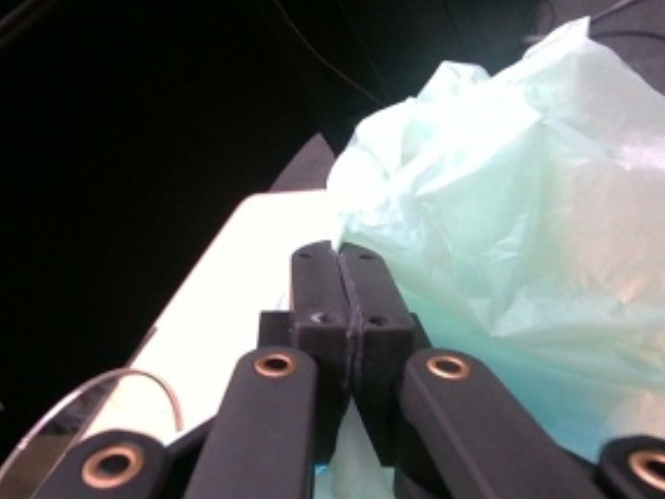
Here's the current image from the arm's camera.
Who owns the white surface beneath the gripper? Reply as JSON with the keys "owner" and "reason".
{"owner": null, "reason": "The photo can't show who owns the white surface."}
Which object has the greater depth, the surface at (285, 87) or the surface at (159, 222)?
surface at (285, 87)
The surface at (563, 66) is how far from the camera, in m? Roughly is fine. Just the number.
0.13
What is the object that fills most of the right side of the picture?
A pale green plastic bag
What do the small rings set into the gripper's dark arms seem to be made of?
They seem to be made of a copper- or brass-coloured metal.
